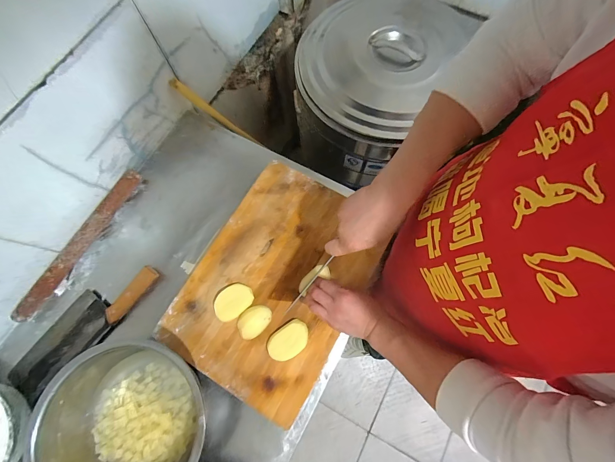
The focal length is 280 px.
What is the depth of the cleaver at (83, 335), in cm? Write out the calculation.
Endpoints: (18, 390), (147, 265)
Real size ≈ 35.1 cm
Size in pixels = √((147 - 18)² + (390 - 265)²) = 180 px
Depth = focal length × real size / size in pixels = 280 × 35.1 / 180 = 54.6 cm
